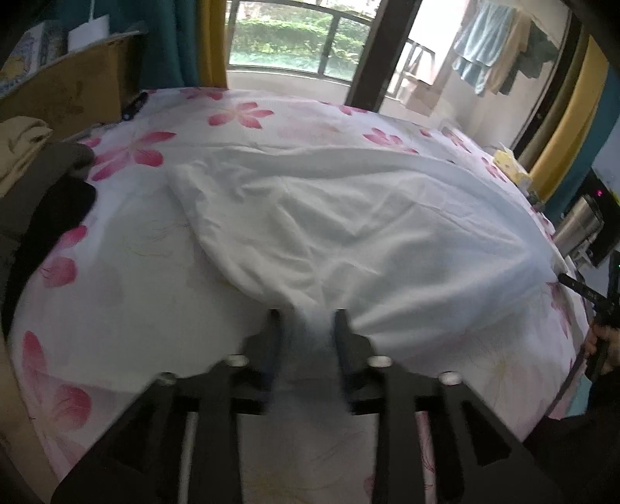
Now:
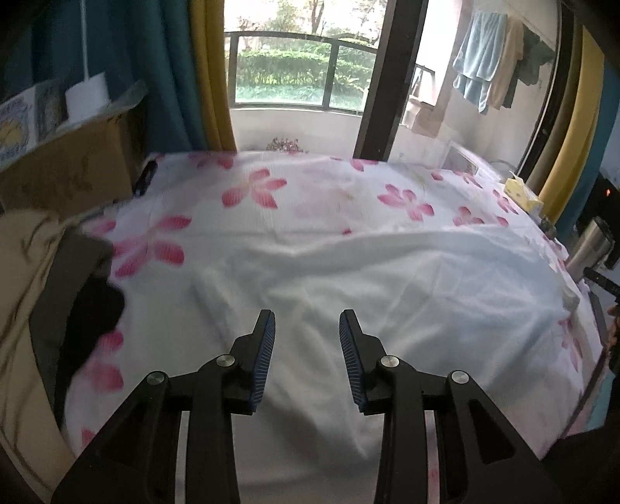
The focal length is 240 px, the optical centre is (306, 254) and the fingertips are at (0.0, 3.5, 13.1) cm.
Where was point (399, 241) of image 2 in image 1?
[383, 159]
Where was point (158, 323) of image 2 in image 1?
[125, 214]
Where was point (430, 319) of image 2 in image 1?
[414, 225]
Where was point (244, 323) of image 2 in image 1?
[215, 208]
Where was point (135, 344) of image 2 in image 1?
[97, 235]
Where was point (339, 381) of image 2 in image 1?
[315, 265]
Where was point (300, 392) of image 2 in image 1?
[271, 268]
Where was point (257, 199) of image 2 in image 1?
[243, 122]
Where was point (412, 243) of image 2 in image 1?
[397, 163]
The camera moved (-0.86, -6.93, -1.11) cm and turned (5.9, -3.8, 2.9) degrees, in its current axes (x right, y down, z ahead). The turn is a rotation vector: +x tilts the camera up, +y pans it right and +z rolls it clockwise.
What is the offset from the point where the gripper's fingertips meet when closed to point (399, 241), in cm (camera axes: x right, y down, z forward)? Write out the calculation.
In image 1: (383, 159)
Lens distortion: too large to triangulate
Depth ~ 28.9 cm
Right of the camera ~ 11.8 cm
Down from the camera ~ -1.6 cm
Offset = (right, down, depth) - fingertips = (11.8, -1.6, 28.9) - (0.0, 3.5, 13.1) = (11.8, -5.1, 15.8) cm
Would the fingertips close on that exact spot? no
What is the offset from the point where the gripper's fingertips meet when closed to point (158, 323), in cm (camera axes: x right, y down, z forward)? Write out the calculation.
In image 1: (125, 214)
Lens distortion: too large to triangulate
Depth ~ 17.0 cm
Right of the camera ~ -12.7 cm
Down from the camera ~ 6.0 cm
Offset = (right, down, depth) - fingertips = (-12.7, 6.0, 17.0) - (0.0, 3.5, 13.1) = (-12.7, 2.5, 3.9) cm
Would the fingertips close on that exact spot? no
